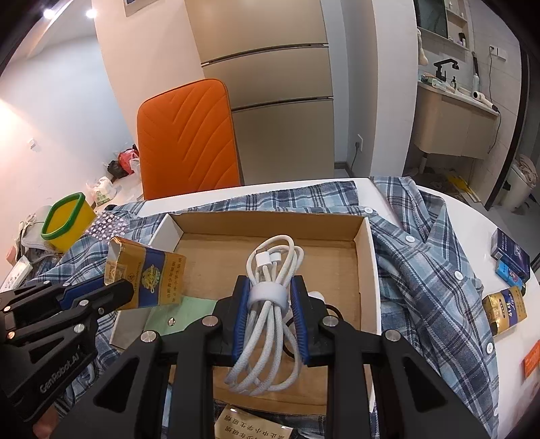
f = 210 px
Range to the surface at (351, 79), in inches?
~38.2 inches
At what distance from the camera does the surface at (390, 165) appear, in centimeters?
~101.9 centimeters
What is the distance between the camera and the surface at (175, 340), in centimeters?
~6.7 centimeters
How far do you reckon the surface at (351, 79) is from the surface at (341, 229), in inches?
~50.1 inches
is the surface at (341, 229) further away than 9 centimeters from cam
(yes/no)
yes
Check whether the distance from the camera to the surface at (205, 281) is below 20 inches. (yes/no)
yes
